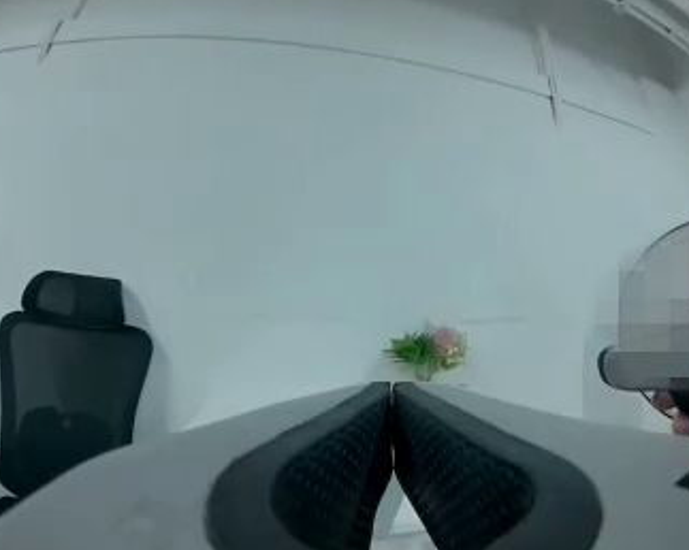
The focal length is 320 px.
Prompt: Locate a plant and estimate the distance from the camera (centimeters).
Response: (425, 354), 96.7 centimeters

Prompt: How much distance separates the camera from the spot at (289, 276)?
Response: I'd estimate 106.6 centimeters.

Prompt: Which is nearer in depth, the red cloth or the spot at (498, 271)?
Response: There isn't a red cloth in this view.

